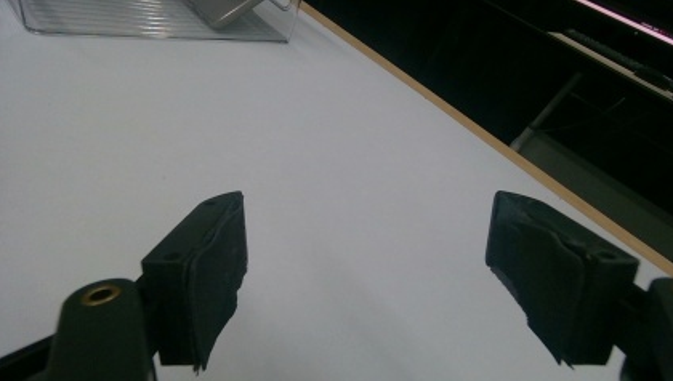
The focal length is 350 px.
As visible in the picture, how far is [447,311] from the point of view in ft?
0.68

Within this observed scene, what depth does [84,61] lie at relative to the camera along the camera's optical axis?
0.834 ft

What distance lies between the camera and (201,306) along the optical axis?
66 millimetres

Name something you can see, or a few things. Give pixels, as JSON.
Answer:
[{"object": "clear tray", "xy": [157, 18]}]

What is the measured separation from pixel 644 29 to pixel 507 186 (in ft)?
4.58

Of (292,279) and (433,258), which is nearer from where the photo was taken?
(292,279)

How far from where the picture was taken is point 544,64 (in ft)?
4.80

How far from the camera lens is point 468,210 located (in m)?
0.29

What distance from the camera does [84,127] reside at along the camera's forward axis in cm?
20.9

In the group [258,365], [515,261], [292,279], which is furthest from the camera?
[292,279]

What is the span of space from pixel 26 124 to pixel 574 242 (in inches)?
10.25

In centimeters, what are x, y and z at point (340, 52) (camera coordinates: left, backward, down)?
(-0.5, -46.7, -18.6)

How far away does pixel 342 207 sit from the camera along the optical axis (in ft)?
0.79

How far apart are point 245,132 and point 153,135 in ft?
0.21

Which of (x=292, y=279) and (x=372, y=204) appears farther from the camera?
(x=372, y=204)

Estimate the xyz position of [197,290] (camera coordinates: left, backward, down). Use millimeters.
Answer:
(26, -64, 19)

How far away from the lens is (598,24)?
1310 millimetres

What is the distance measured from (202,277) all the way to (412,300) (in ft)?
0.53
